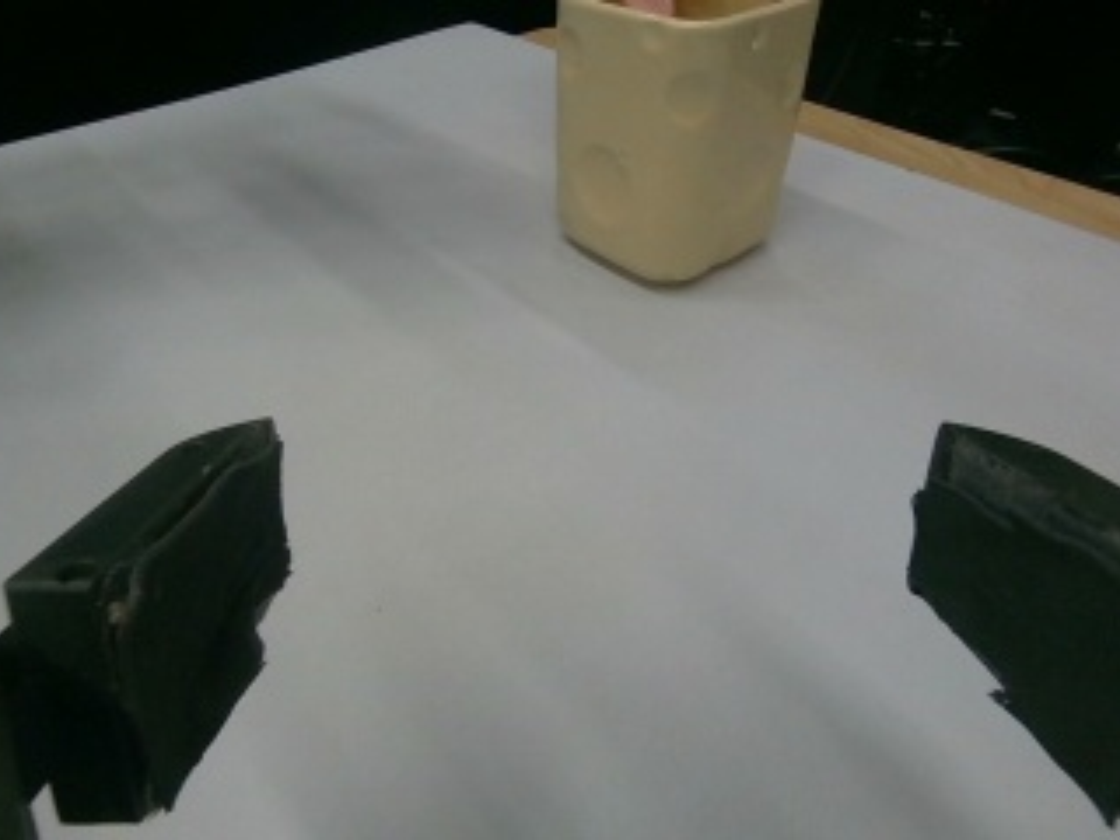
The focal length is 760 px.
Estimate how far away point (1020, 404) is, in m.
0.272
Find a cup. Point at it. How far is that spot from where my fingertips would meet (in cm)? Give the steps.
Where the fingertips would meet: at (580, 463), depth ≈ 11.2 cm
Cup: at (680, 134), depth ≈ 27.9 cm
Ahead = object depth − fingertip depth = 27.9 − 11.2 = 16.7 cm
Right of the fingertips ≈ 5.0 cm
Down from the fingertips ≈ -11.1 cm
Total distance = √(ahead² + right² + down²) = √(16.7² + 5.0² + (-11.1)²) = 20.7 cm
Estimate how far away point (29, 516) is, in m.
0.248
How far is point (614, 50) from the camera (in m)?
0.279
